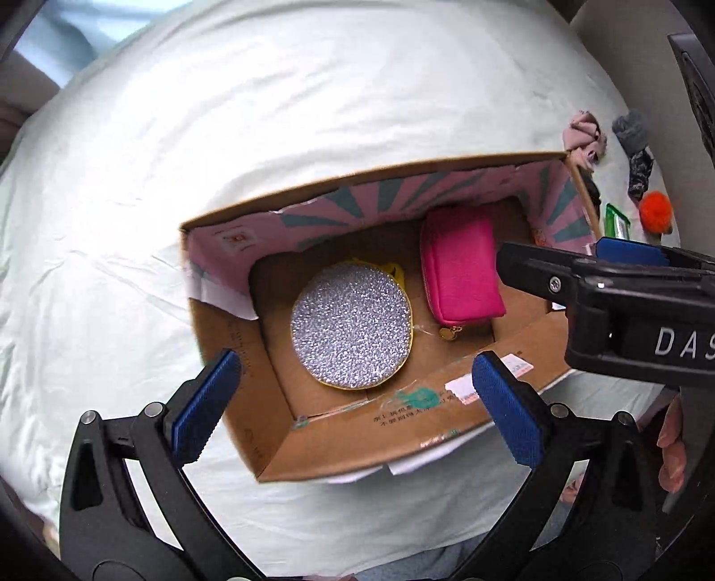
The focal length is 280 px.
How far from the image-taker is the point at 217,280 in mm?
168

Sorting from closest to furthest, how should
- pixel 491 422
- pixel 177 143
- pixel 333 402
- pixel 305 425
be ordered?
pixel 491 422 < pixel 305 425 < pixel 333 402 < pixel 177 143

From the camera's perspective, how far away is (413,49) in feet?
0.893

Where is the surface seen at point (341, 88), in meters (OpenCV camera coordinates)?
(-0.018, -0.212, 0.259)

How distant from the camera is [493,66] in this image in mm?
277

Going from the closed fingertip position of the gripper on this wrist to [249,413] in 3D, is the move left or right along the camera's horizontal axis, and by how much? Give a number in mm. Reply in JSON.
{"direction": "left", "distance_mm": 70}

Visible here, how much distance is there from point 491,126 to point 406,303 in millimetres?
240

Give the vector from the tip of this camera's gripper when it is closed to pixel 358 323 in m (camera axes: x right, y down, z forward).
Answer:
(0.001, 0.005, 0.088)

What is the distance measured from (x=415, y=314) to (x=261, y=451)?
16.6 cm

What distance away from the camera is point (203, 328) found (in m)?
0.140

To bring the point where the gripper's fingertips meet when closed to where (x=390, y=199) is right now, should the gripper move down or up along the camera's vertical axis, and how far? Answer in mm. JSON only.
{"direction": "up", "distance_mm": 88}

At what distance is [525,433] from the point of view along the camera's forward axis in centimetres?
6.3

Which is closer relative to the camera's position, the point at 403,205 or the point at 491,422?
the point at 491,422

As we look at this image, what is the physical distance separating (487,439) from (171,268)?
36.7 centimetres

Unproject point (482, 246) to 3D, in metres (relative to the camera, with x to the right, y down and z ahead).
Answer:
(0.103, -0.023, 0.208)

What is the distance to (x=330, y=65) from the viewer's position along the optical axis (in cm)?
26.3

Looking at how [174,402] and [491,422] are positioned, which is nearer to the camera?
[174,402]

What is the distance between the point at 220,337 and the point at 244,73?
1.031ft

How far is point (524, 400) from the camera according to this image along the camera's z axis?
7.1cm

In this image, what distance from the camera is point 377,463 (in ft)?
0.435

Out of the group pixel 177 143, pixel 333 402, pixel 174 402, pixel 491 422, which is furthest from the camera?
pixel 177 143

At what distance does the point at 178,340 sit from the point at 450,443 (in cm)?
25.0

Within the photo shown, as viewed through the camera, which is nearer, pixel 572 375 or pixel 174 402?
pixel 174 402

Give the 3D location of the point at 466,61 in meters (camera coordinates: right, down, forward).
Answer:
(0.154, -0.299, 0.275)

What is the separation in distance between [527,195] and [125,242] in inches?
17.36

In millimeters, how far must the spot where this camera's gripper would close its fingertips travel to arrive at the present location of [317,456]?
87

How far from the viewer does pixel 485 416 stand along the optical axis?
13.9cm
